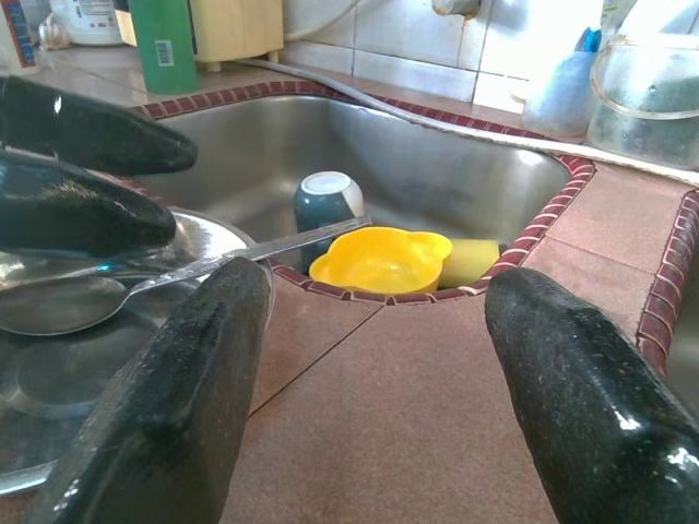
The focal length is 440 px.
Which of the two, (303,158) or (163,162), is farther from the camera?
(303,158)

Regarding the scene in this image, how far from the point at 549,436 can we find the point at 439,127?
453 mm

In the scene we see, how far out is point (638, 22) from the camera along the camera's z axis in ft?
1.363

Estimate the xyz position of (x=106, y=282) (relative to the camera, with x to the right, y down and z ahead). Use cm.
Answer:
(-11.7, 1.3, 21.1)

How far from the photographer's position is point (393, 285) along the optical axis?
1.402ft

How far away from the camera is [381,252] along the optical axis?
17.91 inches

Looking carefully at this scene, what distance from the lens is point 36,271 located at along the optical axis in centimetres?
21.3

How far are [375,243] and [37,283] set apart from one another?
0.991 ft

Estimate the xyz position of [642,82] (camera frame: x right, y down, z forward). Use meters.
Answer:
(0.233, -0.137, 0.343)

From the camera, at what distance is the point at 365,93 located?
571 millimetres

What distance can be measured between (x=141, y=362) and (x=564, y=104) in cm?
46.9

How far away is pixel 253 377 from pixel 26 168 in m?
0.091

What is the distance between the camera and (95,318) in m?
0.198

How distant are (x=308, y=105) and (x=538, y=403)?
573 millimetres

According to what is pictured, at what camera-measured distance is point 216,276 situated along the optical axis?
90 mm

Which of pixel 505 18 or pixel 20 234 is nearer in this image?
pixel 20 234

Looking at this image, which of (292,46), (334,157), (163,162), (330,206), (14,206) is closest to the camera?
(14,206)

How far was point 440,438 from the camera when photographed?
0.151 meters

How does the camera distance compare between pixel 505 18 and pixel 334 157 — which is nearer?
pixel 505 18

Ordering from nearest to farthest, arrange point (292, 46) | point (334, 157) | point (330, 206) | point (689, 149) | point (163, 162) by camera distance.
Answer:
point (163, 162), point (689, 149), point (330, 206), point (334, 157), point (292, 46)

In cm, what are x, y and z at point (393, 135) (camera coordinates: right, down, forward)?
(5.5, -14.7, 53.6)

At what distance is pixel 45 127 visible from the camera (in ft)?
0.581

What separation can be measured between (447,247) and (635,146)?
0.177 meters
